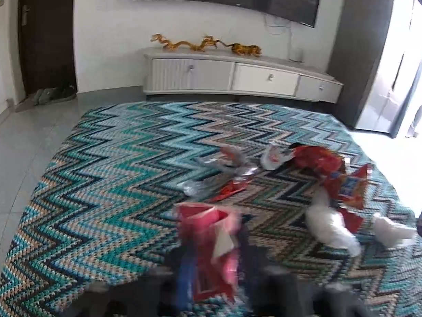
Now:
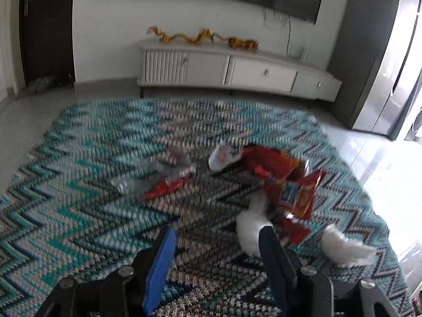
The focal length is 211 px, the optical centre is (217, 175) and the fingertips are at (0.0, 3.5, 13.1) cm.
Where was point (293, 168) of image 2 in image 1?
[340, 163]
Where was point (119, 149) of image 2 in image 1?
[166, 151]
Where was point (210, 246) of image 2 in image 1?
[287, 242]
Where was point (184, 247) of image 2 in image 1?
[264, 246]
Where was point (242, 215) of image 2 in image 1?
[313, 209]
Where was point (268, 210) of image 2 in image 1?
[331, 203]
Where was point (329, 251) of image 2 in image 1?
[380, 236]
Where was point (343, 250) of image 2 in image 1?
[392, 233]
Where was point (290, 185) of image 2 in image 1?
[350, 178]
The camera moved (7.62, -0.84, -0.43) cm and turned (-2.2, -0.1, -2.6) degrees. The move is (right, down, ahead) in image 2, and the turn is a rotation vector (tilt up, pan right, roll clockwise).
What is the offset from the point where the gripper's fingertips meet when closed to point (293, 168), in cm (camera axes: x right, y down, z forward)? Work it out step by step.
Match in image 1: (340, 163)
Lens distortion: too large to triangulate
Depth by eye ~ 27.1 cm
Right of the camera ~ 10.2 cm
Down from the camera ~ -1.0 cm
From the fingertips = (right, down, depth) - fingertips = (10.2, -1.0, 27.1) - (0.0, 3.5, 13.1) = (10.2, -4.5, 14.0) cm
Would the fingertips close on that exact spot? no
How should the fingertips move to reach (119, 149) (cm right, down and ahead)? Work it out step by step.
Match in image 1: (166, 151)
Lens distortion: too large to triangulate
Depth by eye ~ 28.4 cm
Right of the camera ~ -14.3 cm
Down from the camera ~ -3.7 cm
From the fingertips = (right, down, depth) - fingertips = (-14.3, -3.7, 28.4) - (0.0, 3.5, 13.1) = (-14.3, -7.2, 15.3) cm
Would the fingertips close on that exact spot? no
